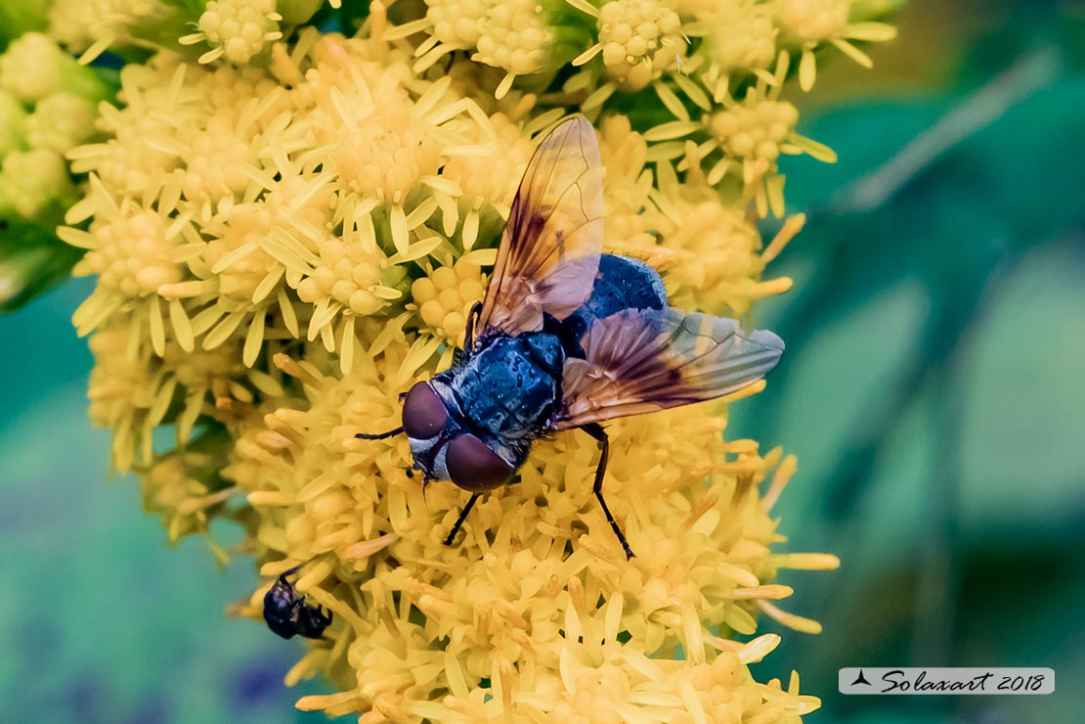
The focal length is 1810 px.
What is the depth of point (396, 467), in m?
0.06
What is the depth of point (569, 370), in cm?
5.5
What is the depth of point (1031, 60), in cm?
7.3
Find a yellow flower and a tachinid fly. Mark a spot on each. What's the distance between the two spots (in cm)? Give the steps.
Yellow flower: at (745, 141), depth ≈ 6.0 cm
Tachinid fly: at (565, 338), depth ≈ 5.6 cm
Difference in the image plane ≈ 0.9 cm
Depth difference = 6.0 − 5.6 = 0.4 cm
Straight-line distance = √(difference in the image plane² + depth difference²) = √(0.9² + 0.4²) = 1.0 cm
